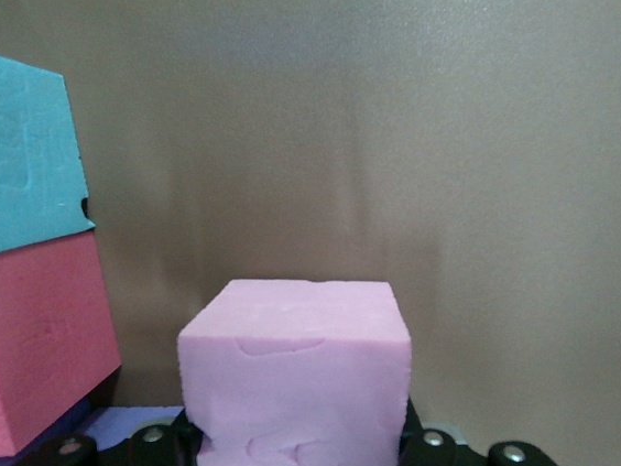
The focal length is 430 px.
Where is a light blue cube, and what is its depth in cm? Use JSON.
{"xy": [26, 158], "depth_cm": 13.8}
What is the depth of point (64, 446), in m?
0.104
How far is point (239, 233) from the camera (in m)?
0.168
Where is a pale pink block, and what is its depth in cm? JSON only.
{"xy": [295, 405], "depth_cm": 11.3}
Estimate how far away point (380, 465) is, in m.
0.115
